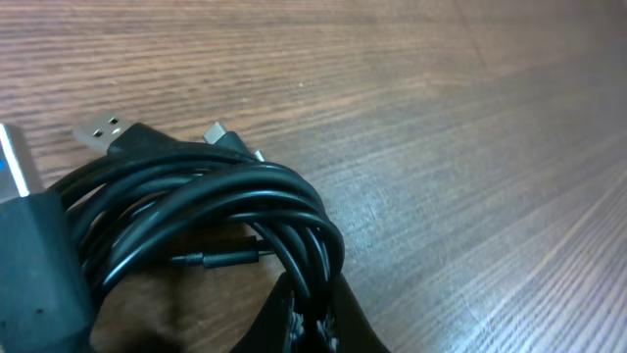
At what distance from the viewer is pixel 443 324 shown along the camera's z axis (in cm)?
14.4

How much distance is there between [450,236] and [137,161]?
145 millimetres

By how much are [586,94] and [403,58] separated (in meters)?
0.242

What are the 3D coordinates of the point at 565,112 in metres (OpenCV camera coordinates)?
(0.218, -0.056, 0.272)

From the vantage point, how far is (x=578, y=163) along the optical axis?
0.836 feet

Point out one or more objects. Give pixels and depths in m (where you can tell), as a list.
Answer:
- cables [205,212]
- silver flat plug [103,129]: 0.099 m
- small plug [220,134]: 0.111 m
- thin pin plug [220,257]: 0.101 m

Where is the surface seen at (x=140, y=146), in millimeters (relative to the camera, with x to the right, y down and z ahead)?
(-54, -10, 98)

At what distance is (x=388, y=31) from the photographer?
0.188 m

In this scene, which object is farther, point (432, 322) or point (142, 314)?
point (432, 322)

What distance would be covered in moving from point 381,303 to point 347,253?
0.026 m

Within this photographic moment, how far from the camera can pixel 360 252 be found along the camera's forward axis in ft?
0.443

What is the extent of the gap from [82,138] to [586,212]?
313 millimetres

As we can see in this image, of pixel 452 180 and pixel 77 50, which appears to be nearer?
pixel 77 50

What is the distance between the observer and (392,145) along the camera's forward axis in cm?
16.2

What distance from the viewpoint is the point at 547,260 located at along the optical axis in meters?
0.197

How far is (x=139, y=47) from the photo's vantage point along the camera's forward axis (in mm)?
117

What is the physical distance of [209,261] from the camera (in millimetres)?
100

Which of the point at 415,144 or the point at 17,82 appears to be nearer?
the point at 17,82
